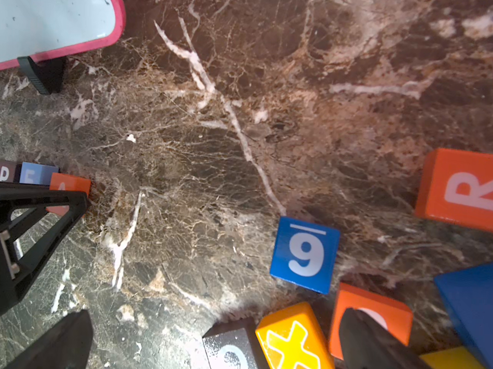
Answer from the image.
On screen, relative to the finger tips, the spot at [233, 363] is lower.
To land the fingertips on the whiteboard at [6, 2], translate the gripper 152 mm to the left, 112 mm up and 160 mm forward.
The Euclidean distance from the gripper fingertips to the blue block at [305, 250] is 61 mm.
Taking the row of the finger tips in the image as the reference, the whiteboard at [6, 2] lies above it.
